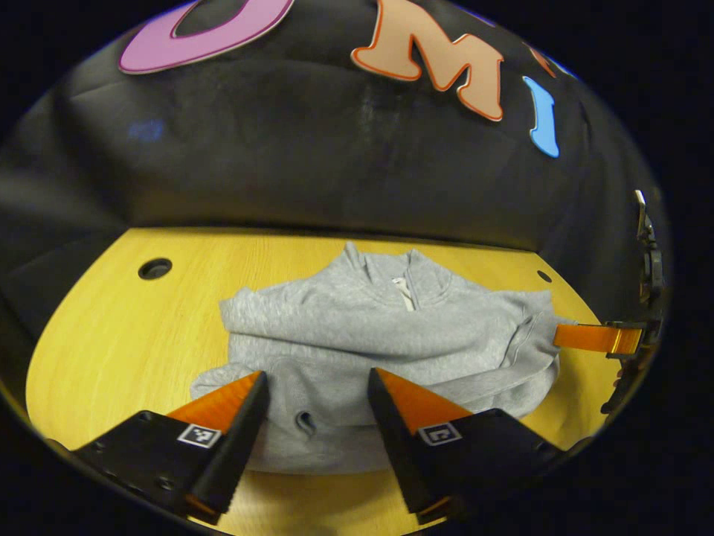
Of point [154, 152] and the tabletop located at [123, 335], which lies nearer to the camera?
The tabletop located at [123, 335].
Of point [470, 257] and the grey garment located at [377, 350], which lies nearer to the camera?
The grey garment located at [377, 350].
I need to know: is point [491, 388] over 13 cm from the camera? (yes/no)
Yes.
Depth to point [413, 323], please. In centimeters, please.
Roughly 22.5 cm.
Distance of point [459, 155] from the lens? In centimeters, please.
Roughly 36.7 cm.
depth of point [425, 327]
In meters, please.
Roughly 0.223 m.
